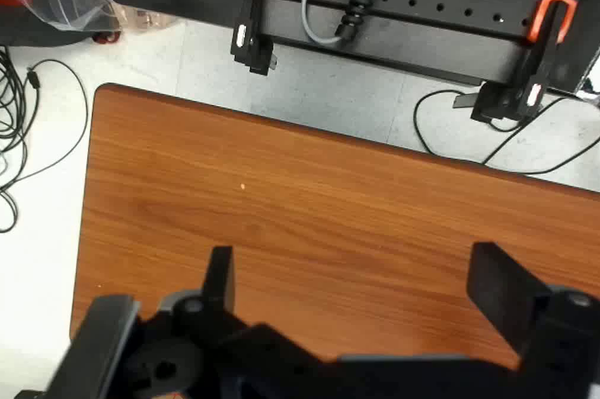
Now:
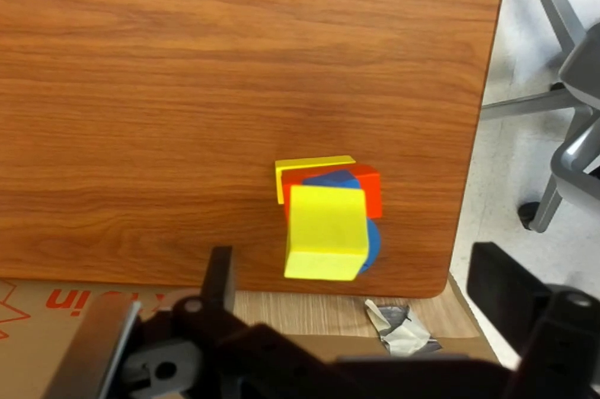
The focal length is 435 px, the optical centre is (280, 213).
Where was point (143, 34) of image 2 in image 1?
[355, 270]
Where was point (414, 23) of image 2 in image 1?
hidden
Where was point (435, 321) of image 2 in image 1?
out of view
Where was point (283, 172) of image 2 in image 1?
hidden
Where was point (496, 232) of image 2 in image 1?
hidden
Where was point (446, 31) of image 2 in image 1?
hidden
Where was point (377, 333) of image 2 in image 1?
out of view
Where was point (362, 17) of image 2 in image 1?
hidden
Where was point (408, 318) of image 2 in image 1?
out of view
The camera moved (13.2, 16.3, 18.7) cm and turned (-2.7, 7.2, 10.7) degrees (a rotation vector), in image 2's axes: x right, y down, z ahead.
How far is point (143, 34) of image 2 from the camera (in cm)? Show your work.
Same point in image 1: (355, 270)
Lens distortion: small
Without the rotation = (355, 270) rotated by (2.7, -7.2, -10.7) degrees = (307, 239)
Disparity in y = 239 - 34 = 205 px
Pixels from centre = 239 - 213 = 26 px
Depth = (focal length * move down - pixels from centre * move ahead) / disparity = (435 * 16.3 - 26 * 18.7) / 205 = (7090.5 - 486.2) / 205 = 6604.3 / 205 = 32.2 cm
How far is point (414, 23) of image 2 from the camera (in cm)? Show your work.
Same point in image 1: hidden, so can't triangulate
Estimated depth: about 32.5 cm
